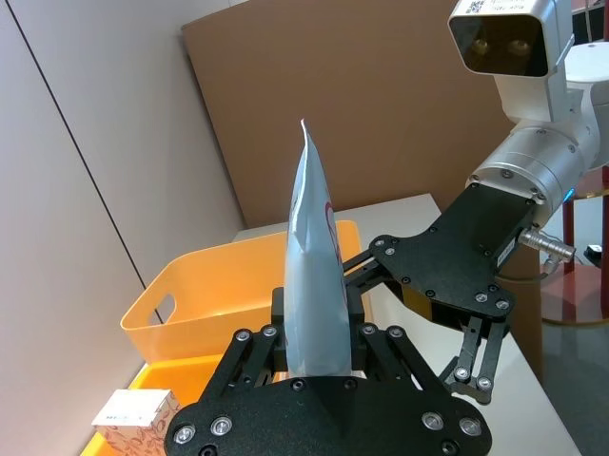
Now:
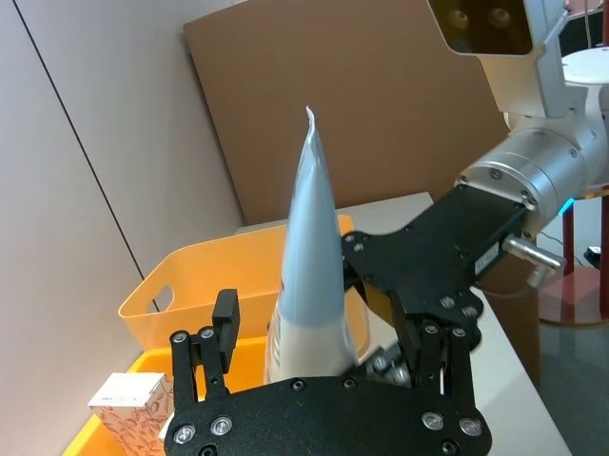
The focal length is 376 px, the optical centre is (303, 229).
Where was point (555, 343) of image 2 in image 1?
[557, 342]
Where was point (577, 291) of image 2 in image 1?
[578, 290]
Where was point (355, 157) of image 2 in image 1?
[356, 159]
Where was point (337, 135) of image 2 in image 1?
[338, 137]
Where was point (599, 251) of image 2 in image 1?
[599, 249]
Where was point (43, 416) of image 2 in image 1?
[44, 433]
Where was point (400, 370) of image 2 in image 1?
hidden
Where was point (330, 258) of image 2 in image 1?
moved
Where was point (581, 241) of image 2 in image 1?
[581, 241]
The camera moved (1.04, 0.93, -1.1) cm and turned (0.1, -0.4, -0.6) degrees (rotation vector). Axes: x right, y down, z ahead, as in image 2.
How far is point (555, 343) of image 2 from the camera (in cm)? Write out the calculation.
Match in image 1: (557, 342)
Lens distortion: small
Without the rotation = (557, 342) rotated by (-0.1, 0.4, 0.6) degrees = (560, 346)
Parallax in x = 560 - 555 = 5 px, too small to triangulate
Estimated depth ≈ 129.4 cm
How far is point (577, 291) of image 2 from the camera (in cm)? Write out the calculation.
Match in image 1: (578, 290)
Lens distortion: small
Without the rotation = (578, 290) rotated by (-0.1, 0.4, 0.6) degrees = (581, 294)
Parallax in x = 581 - 577 = 4 px, too small to triangulate
Estimated depth ≈ 145.2 cm
